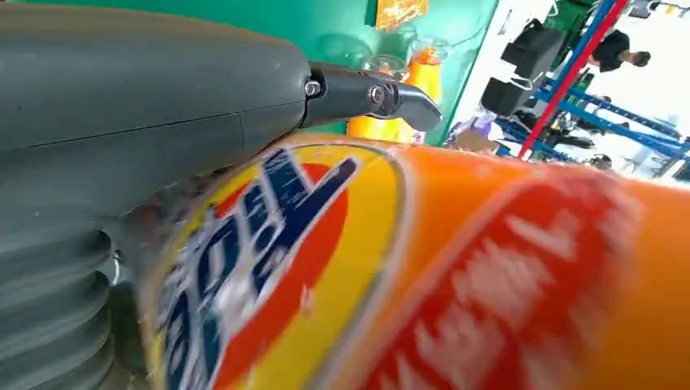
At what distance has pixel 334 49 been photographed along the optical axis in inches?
15.57

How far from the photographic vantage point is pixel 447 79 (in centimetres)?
66.8
